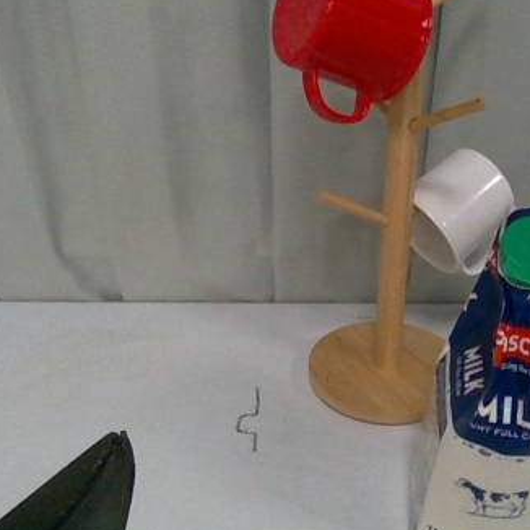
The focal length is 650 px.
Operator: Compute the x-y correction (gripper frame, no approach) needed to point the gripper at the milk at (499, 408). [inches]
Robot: right: 3; down: 5
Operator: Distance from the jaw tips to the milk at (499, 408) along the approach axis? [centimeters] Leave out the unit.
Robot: 15
